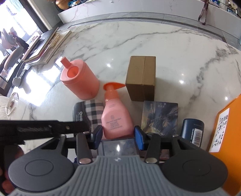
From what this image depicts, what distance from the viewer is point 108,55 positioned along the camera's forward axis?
11.22 inches

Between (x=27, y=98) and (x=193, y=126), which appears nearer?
(x=193, y=126)

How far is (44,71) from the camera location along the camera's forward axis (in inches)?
13.96

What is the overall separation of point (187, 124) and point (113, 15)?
1750 mm

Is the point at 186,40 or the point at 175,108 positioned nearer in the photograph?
the point at 175,108

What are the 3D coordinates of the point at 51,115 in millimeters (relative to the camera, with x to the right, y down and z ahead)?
(-171, 35, 252)

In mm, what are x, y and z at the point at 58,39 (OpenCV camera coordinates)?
(-285, -294, 425)

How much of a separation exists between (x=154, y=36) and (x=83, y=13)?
6.480 feet

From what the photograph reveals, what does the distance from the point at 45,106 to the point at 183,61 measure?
0.379 metres

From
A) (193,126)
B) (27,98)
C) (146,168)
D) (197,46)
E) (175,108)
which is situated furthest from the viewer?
(27,98)

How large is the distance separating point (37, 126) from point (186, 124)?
0.629ft

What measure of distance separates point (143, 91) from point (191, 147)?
0.380 ft

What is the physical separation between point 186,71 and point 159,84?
72 millimetres

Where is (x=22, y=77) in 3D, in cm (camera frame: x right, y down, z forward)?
(-48.5, -12.0, 41.0)

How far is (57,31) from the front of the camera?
16.53 inches

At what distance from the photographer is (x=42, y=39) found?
40.8 centimetres

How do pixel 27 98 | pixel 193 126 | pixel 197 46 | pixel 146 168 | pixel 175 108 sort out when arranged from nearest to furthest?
pixel 146 168, pixel 193 126, pixel 175 108, pixel 197 46, pixel 27 98

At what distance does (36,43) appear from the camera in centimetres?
41.2

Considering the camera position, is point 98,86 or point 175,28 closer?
point 98,86

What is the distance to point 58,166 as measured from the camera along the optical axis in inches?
1.85

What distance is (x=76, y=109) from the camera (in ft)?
0.695

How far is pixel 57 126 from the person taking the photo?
110mm

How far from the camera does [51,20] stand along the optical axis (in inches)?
65.62
